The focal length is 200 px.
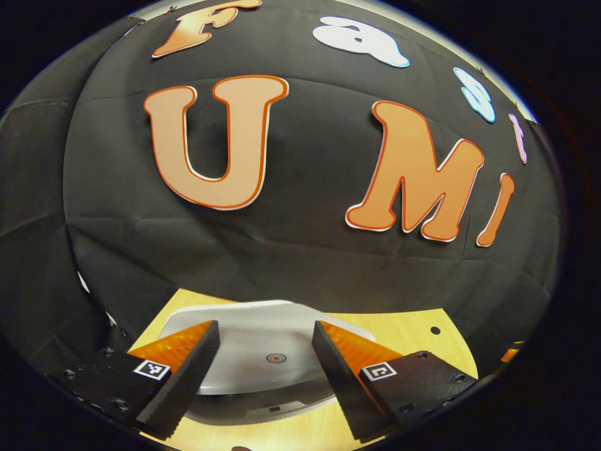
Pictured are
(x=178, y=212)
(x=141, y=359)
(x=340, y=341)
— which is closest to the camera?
(x=141, y=359)

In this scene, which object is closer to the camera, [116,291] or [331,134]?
[331,134]

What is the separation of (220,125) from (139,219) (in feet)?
1.14

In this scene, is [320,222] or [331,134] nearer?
[331,134]

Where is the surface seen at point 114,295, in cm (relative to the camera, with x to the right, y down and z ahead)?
(-69.9, 30.8, 47.1)

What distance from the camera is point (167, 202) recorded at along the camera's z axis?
404 millimetres

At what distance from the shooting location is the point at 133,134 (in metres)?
0.30

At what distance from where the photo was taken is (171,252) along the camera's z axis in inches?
18.62

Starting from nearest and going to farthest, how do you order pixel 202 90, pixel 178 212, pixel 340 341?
pixel 340 341 → pixel 202 90 → pixel 178 212

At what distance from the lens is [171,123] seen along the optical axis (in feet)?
1.00

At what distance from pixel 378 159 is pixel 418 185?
12.1cm

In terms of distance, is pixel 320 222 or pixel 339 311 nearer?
pixel 320 222

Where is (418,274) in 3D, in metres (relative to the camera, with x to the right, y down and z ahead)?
(0.389, 0.171, 0.551)

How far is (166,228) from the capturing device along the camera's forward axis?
0.43 meters

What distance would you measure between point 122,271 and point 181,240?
31.5 cm

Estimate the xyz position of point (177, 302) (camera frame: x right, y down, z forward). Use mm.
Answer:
(-421, 311, 557)

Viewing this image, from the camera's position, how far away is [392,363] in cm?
6.8

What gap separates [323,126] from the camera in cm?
34.0

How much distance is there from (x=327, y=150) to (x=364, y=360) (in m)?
0.37

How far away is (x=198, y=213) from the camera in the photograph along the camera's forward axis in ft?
1.39

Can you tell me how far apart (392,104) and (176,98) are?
44.7cm

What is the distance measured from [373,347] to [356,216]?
0.36 m

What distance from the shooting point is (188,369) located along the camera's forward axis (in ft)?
0.21
